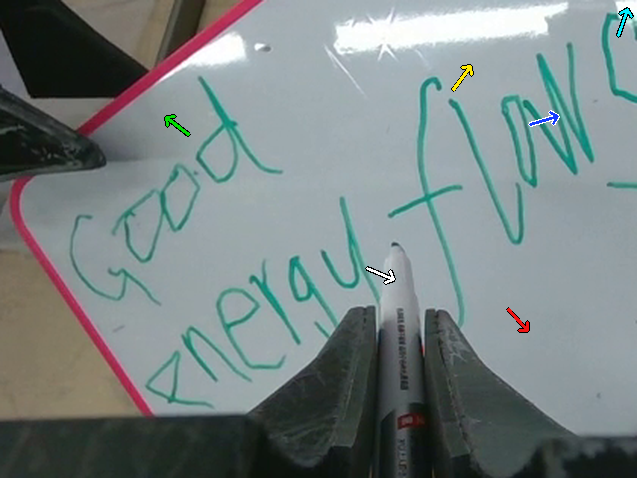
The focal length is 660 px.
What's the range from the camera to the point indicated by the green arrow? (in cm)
34.2 centimetres
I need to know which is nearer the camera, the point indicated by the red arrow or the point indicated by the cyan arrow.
The point indicated by the cyan arrow
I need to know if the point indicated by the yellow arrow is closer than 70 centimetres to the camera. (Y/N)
Y
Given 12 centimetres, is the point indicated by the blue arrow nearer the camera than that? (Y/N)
N
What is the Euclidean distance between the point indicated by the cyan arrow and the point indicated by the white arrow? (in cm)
18.2 centimetres
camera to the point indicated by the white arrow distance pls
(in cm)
14.7 centimetres
